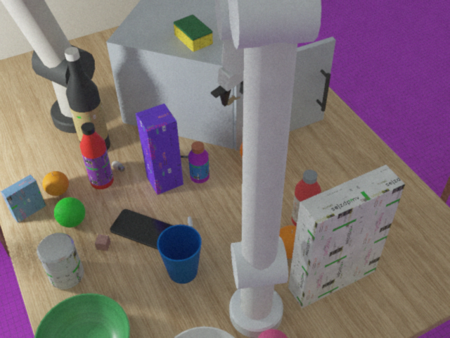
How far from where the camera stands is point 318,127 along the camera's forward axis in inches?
59.67

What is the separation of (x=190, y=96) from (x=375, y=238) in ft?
1.863

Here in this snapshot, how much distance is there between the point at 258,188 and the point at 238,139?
0.626 metres

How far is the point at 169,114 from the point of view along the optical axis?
1.239 meters

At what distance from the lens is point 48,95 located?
5.310 ft

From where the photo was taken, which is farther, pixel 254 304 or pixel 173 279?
pixel 173 279

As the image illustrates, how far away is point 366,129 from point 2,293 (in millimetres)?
1489

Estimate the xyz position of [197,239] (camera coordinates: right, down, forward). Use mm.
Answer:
(-56, 146, 1162)

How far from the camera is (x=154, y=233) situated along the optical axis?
127.8 centimetres

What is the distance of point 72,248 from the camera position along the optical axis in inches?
44.69

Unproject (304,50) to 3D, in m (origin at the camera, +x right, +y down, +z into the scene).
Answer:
(0.187, -0.278, 1.317)

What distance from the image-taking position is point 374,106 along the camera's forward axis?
2805 millimetres

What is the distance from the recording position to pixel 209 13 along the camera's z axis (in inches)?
55.98

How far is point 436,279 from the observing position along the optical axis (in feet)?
3.931

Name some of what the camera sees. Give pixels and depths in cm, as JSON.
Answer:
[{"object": "cup", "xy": [180, 248], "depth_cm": 121.4}, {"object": "box", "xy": [160, 148], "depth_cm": 125.9}]

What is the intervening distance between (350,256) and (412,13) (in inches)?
104.89

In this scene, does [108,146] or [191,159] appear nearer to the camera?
[191,159]
